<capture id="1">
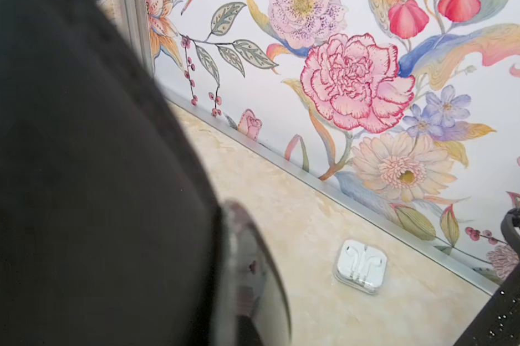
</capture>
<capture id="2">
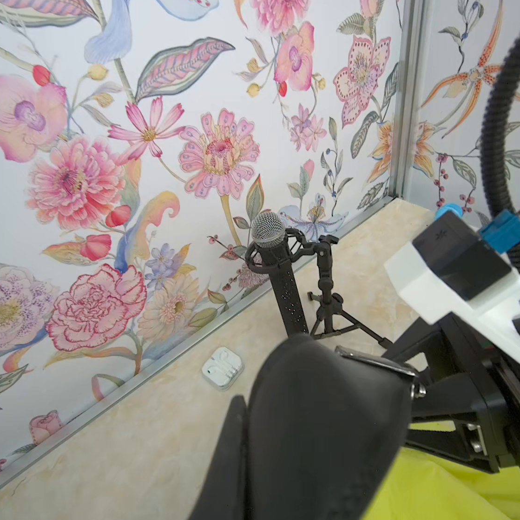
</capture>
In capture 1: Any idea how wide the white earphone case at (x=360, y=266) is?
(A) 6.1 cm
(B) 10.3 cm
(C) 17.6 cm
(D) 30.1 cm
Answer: A
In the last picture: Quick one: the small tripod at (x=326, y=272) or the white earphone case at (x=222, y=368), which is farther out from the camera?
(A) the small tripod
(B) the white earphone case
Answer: B
